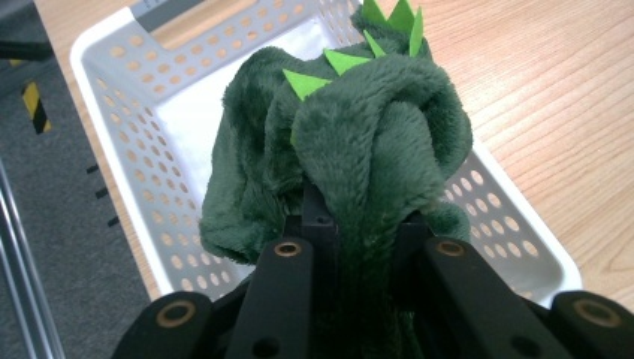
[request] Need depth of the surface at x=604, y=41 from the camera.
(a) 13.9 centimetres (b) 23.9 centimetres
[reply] b
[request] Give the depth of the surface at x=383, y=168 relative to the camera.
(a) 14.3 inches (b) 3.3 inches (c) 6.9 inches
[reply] b
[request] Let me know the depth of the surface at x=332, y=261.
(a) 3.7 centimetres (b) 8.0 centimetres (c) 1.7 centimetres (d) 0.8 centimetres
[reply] b
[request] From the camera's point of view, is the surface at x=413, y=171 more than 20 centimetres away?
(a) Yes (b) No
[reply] b
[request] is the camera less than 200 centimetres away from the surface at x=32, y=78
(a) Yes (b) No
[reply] a
